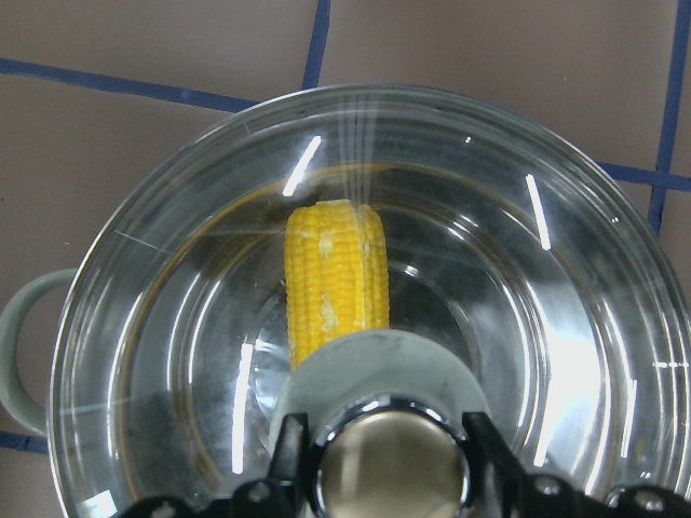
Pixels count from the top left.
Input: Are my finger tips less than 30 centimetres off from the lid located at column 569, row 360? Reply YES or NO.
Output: YES
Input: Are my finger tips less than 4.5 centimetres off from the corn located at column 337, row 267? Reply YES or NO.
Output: NO
